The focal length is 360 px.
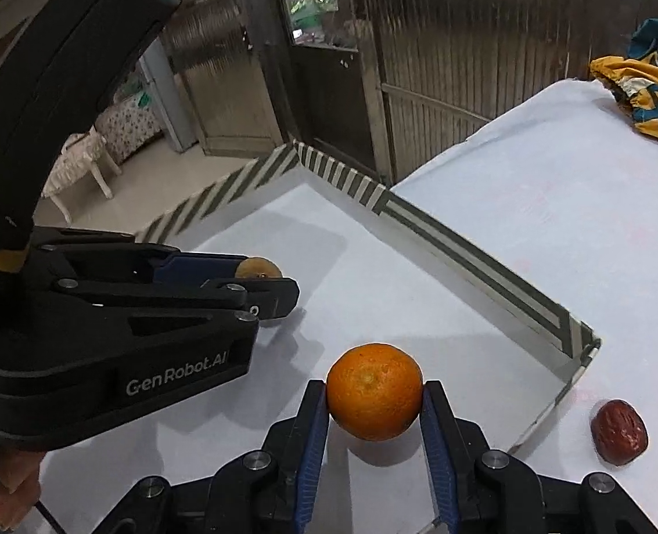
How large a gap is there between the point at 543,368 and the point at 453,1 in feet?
2.58

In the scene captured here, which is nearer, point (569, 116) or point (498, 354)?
point (498, 354)

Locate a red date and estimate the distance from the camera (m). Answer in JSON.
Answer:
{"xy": [619, 433], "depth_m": 0.091}

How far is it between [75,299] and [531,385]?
163mm

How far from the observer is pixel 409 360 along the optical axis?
0.11 metres

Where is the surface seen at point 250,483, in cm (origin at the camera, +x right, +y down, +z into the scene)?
(-1.8, 4.6, 6.6)

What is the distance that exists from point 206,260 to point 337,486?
0.376ft

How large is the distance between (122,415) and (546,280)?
0.627ft

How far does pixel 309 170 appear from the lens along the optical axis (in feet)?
0.85

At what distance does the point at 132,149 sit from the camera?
2.73 meters

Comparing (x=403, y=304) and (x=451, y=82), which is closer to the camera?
(x=403, y=304)

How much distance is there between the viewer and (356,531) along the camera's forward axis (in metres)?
0.11

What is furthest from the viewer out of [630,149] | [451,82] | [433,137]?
[433,137]

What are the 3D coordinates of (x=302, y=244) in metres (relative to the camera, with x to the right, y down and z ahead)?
(-0.016, -0.014, 0.218)

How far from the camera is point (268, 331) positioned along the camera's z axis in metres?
0.18

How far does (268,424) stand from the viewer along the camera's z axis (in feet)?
0.47

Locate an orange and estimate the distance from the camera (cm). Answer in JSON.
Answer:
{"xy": [375, 392], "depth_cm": 10.3}

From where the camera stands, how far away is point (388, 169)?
1231mm

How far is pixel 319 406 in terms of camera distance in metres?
0.10
